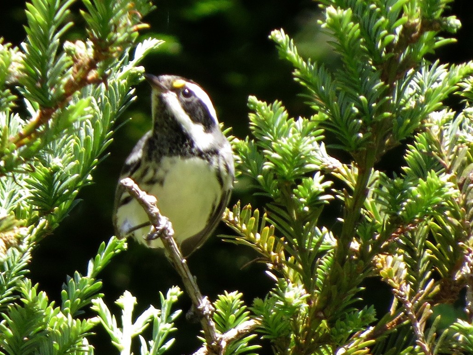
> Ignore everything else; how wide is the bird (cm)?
about 4.8 cm
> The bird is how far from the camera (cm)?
about 41.0 cm
